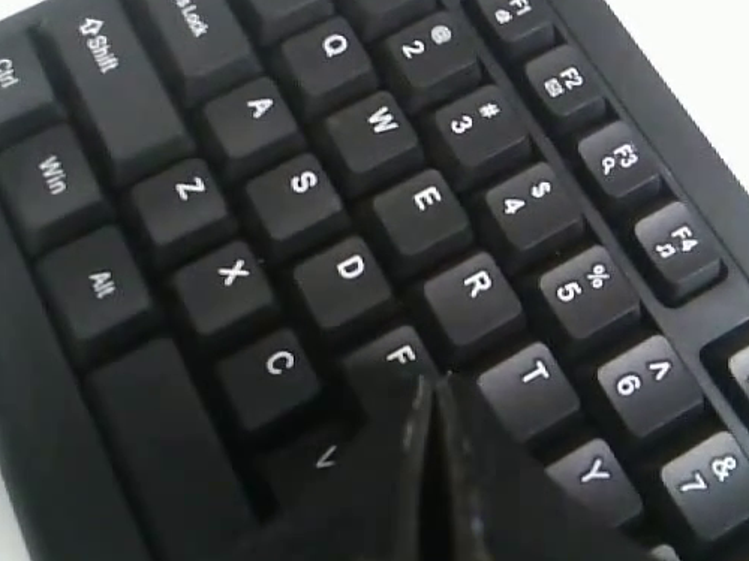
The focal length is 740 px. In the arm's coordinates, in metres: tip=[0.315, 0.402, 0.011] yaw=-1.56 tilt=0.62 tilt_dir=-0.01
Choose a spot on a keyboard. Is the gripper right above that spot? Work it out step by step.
Keyboard: at (265, 166)
Going straight down, the gripper lands at: (431, 468)
Gap right in the image ≈ -0.031 m
Gap up in the image ≈ 0.054 m
Image right, in the arm's axes = (cos(yaw), sin(yaw)) = (cos(-1.56), sin(-1.56)) = (0.011, -1.000)
Image up, in the arm's axes = (-sin(yaw), cos(yaw)) = (1.000, 0.011)
Move = gap right × image right + gap up × image up = -0.031 × (0.011, -1.000) + 0.054 × (1.000, 0.011) = (0.054, 0.032) m
New position = tip + move = (0.315, 0.402) + (0.054, 0.032) = (0.369, 0.434) m
Length of the move = √(0.054² + 0.032²) = 0.063 m
Lined up (within 0.02 m)? 0.063 ≥ 0.02, so no
